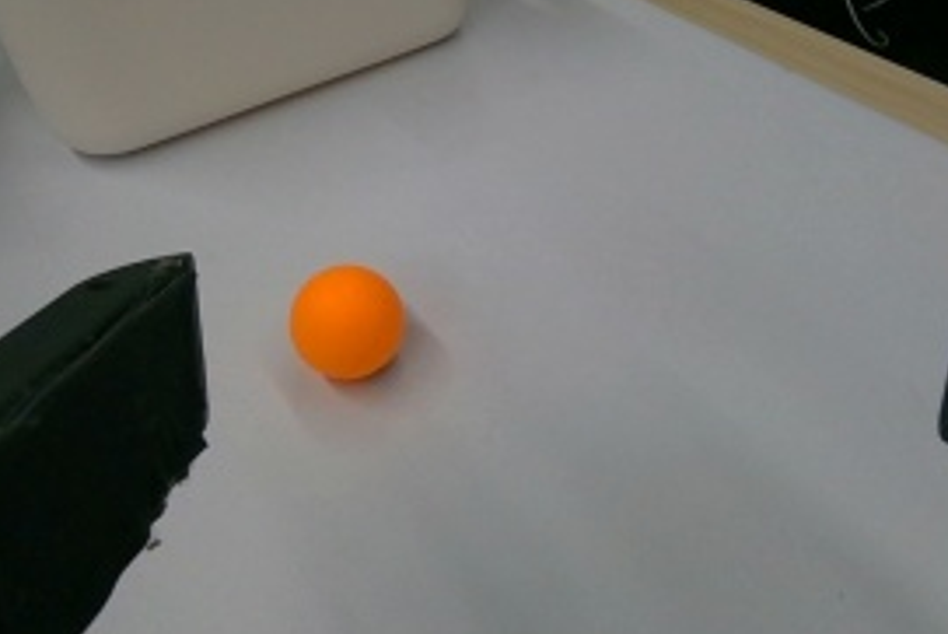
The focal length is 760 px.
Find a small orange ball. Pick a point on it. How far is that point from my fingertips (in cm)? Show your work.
Where the fingertips would meet: at (555, 268), depth ≈ 11.2 cm
Small orange ball: at (344, 309), depth ≈ 25.6 cm
Forward = object depth − fingertip depth = 25.6 − 11.2 = 14.4 cm
Right of the fingertips ≈ -5.9 cm
Down from the fingertips ≈ 2.2 cm
Straight-line distance = √(forward² + right² + down²) = √(14.4² + (-5.9)² + 2.2²) = 15.7 cm
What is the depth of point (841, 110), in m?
0.40
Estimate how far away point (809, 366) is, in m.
0.28
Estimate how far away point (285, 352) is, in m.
0.29
